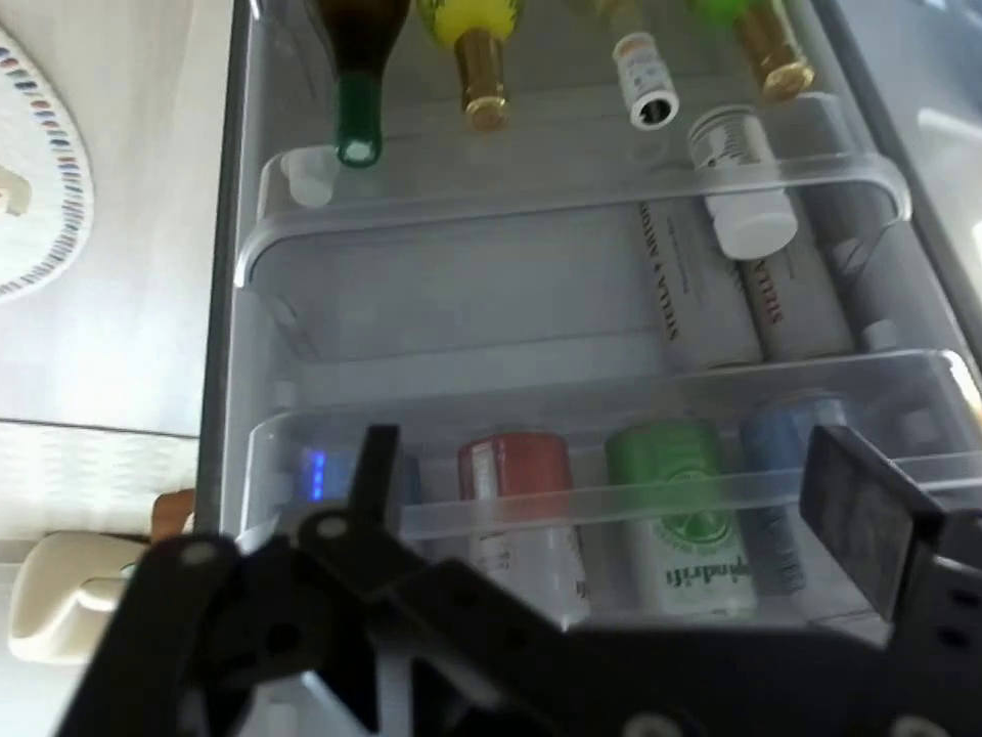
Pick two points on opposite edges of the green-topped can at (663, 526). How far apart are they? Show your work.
True span ~ 5.9 cm
Edges: (626, 536), (733, 510)
Span in pixels = sqrt((733 - 626)**2 + (536 - 510)**2) = 110 px
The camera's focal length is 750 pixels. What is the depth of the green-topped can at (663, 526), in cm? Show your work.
Depth = focal length * true span / span in pixels = 750 * 5.9 / 110 = 40.2 cm
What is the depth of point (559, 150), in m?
0.52
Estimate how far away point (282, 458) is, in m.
0.40
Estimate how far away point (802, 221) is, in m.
0.50
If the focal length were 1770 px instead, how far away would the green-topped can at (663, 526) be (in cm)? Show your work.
Depth = focal length * true span / span in pixels = 1770 * 5.9 / 110 = 94.9 cm
